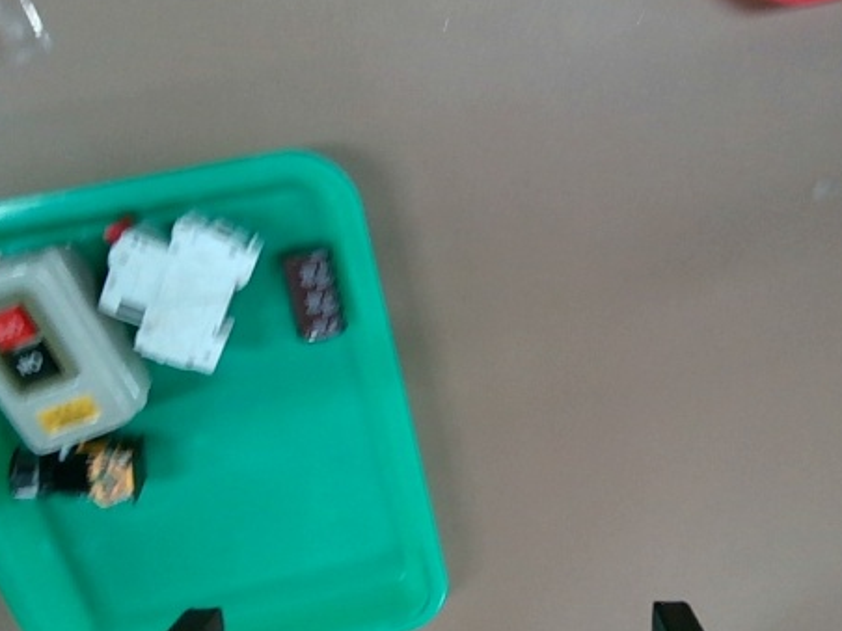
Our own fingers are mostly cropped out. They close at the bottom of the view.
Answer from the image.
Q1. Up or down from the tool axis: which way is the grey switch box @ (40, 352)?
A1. The gripper should go up.

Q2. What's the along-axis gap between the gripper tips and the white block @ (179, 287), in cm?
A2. The white block @ (179, 287) is 22.7 cm ahead.

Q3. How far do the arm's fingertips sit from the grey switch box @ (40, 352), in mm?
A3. Approximately 305 mm.

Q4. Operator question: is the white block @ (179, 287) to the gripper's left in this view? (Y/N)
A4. Y

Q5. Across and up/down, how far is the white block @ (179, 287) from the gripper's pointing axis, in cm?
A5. It's 15.5 cm left and 7.3 cm up in the gripper's frame.

